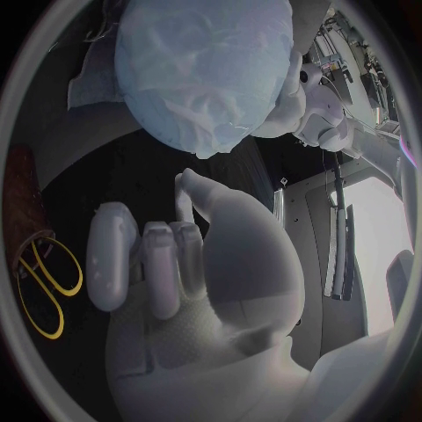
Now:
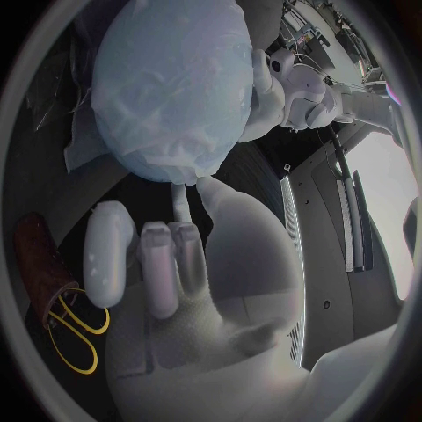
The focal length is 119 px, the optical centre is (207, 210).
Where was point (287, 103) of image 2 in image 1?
[305, 114]
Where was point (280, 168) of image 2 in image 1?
[277, 180]
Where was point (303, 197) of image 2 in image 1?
[294, 214]
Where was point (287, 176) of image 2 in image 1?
[281, 189]
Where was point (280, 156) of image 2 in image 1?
[279, 169]
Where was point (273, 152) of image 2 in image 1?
[274, 163]
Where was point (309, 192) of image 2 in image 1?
[300, 212]
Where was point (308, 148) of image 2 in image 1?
[307, 169]
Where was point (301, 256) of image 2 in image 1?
hidden
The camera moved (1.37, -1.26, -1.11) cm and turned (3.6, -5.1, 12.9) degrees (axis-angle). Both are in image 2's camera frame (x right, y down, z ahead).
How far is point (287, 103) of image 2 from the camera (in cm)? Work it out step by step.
In image 1: (305, 114)
Lens distortion: too large to triangulate
Depth by eye ~ 14.2 cm
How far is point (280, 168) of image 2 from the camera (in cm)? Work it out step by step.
In image 1: (277, 180)
Lens distortion: too large to triangulate
Depth by eye ~ 226.2 cm
